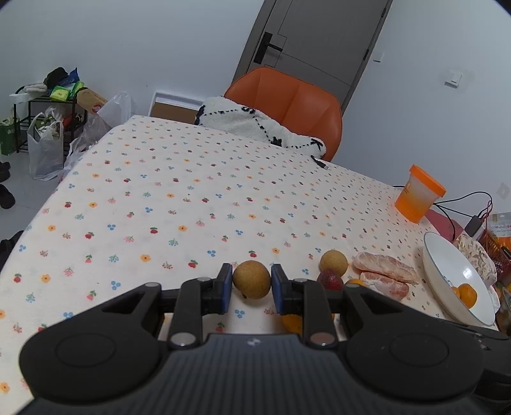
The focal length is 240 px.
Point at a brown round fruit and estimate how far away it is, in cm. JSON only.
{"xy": [251, 277], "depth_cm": 14.5}
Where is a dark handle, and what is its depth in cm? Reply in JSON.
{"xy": [265, 43], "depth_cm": 124.4}
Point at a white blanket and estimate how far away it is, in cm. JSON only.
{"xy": [219, 113], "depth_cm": 73.9}
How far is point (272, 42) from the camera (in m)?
1.242
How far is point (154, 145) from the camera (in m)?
0.302
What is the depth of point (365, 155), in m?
1.377
